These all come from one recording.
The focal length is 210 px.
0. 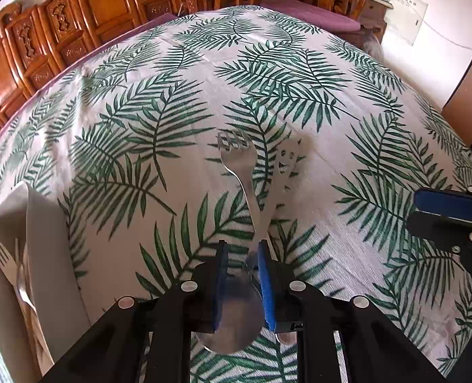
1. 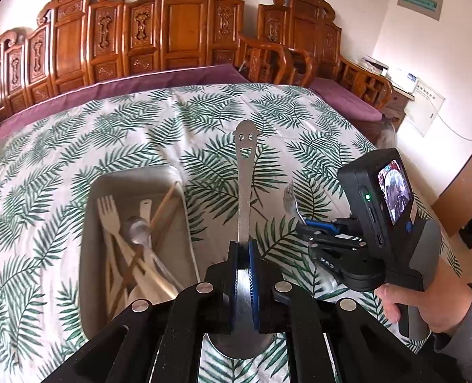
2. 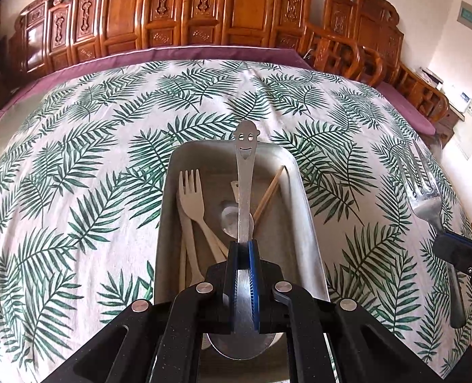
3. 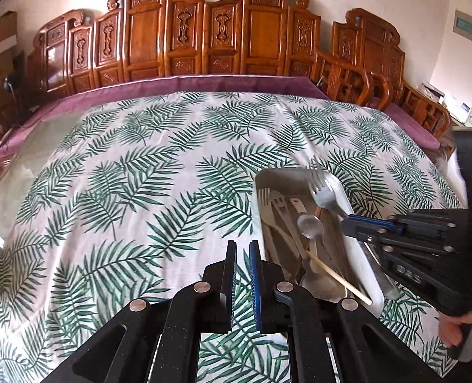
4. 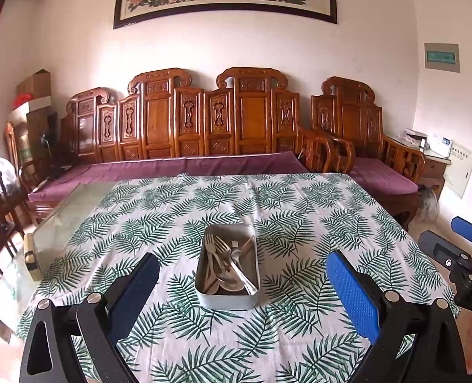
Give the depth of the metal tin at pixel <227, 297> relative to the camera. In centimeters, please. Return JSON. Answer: {"estimate_cm": 33.0}
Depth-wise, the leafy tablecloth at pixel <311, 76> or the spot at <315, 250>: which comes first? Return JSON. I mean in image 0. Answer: {"estimate": "spot at <315, 250>"}
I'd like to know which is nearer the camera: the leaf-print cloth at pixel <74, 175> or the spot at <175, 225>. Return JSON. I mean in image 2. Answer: {"estimate": "spot at <175, 225>"}
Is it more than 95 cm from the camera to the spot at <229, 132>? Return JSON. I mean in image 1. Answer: {"estimate": false}
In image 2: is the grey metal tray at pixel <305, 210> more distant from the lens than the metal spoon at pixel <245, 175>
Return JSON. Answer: {"estimate": true}
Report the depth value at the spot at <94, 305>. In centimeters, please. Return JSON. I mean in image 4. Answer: {"estimate_cm": 6.2}
